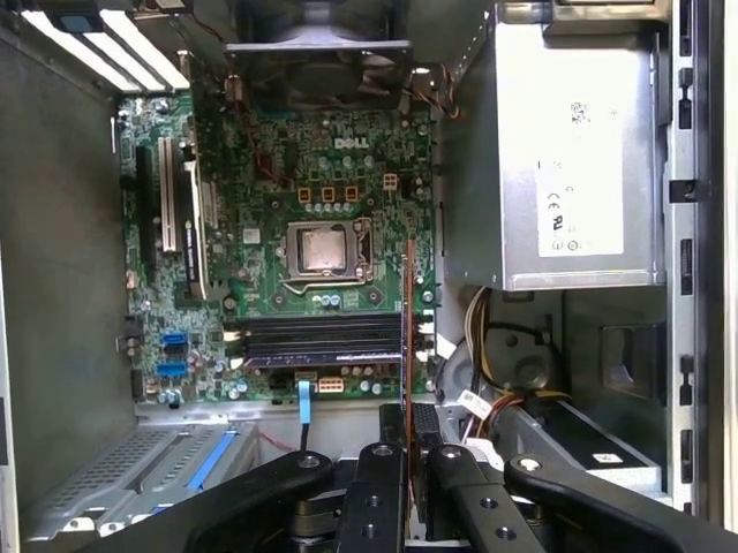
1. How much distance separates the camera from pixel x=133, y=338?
35.2 centimetres
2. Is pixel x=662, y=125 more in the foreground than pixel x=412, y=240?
yes
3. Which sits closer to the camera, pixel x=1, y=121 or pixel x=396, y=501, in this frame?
pixel x=396, y=501
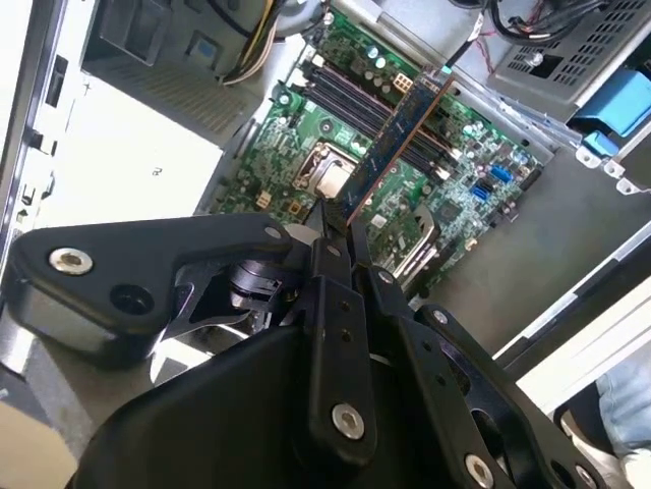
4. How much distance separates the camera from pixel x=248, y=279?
10.8 centimetres
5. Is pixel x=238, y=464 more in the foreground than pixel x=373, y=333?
yes
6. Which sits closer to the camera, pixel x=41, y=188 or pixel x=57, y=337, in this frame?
pixel x=57, y=337
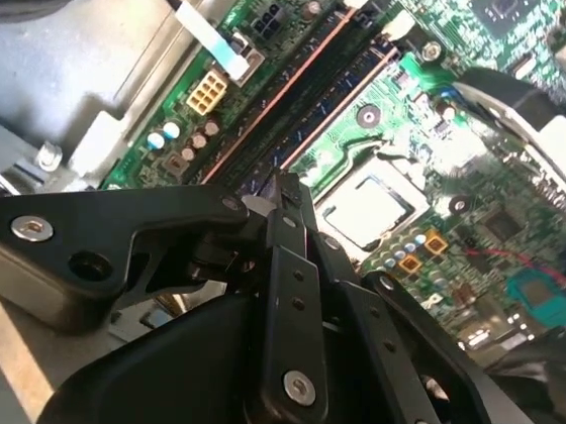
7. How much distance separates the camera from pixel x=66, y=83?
20.1 centimetres
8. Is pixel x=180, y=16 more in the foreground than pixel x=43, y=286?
no
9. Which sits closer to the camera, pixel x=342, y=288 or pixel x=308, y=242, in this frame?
pixel x=342, y=288
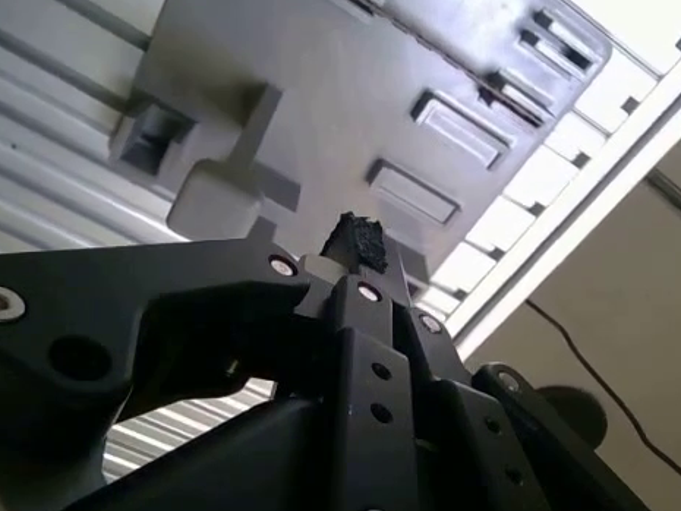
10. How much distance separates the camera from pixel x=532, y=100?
32.5 centimetres
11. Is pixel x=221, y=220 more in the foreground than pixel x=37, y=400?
no
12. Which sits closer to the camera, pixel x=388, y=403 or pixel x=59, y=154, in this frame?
pixel x=388, y=403
